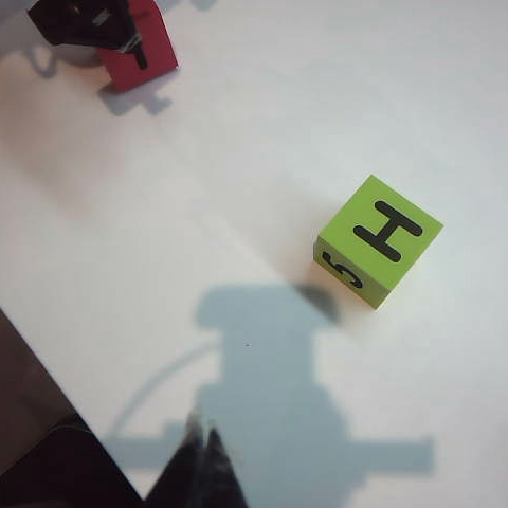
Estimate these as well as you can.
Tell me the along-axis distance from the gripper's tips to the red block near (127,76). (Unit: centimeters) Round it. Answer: 31 cm.
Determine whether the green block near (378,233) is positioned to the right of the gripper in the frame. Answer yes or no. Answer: Yes.
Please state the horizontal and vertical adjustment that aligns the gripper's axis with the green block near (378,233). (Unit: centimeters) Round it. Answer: Right: 8 cm / down: 5 cm.
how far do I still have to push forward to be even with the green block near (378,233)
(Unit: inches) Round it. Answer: 7 in.
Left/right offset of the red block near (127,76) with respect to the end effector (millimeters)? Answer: Left: 89 mm.
